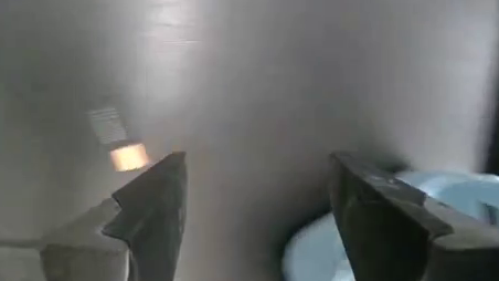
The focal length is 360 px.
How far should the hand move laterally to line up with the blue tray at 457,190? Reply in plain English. The lateral offset of the blue tray at 457,190 from the gripper fingertips is 16.4 cm to the right.
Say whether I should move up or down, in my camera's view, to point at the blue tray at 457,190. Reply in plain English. Per the wrist feed, pointing the jaws at the blue tray at 457,190 needs a move down.
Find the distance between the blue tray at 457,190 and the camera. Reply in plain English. The camera is separated from the blue tray at 457,190 by 26.3 cm.
